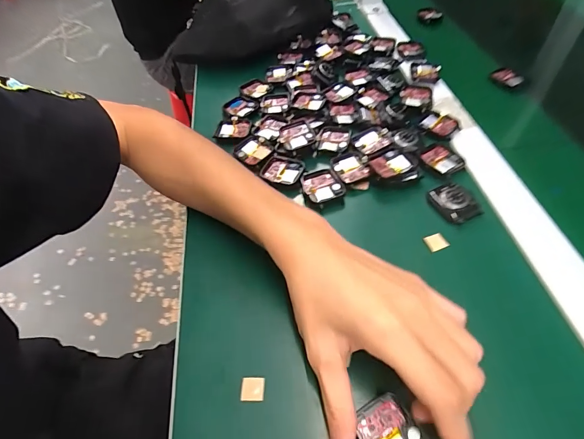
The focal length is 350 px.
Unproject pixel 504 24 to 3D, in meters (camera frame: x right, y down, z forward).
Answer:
(0.763, -0.698, 1.268)

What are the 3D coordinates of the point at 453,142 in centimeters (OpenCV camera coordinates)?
(18.0, -8.6, 39.3)

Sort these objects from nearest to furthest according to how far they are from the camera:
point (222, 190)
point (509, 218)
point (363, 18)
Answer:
point (222, 190)
point (509, 218)
point (363, 18)

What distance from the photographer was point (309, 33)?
0.549 metres

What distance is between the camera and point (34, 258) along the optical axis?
4.005 ft

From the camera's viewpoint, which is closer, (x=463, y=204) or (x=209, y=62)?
(x=463, y=204)

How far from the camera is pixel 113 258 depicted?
1.239 meters

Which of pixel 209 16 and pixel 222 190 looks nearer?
pixel 222 190

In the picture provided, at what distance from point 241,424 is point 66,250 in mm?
1261

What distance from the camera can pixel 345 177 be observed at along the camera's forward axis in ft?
1.208

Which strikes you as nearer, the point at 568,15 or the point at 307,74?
the point at 307,74

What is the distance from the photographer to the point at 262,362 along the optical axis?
0.861 ft

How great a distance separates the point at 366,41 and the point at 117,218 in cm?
116.8

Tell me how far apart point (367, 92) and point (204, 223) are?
0.274 meters

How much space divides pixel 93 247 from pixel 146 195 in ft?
0.934

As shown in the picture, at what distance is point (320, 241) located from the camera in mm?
266

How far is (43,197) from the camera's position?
0.909 feet

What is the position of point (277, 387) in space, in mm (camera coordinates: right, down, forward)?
(-10, 119, 252)

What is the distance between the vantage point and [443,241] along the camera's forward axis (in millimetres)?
314

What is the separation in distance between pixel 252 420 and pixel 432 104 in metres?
0.385

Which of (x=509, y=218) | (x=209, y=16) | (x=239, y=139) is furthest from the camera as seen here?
(x=209, y=16)

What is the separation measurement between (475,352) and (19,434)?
388 millimetres

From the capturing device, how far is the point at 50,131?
0.290 meters
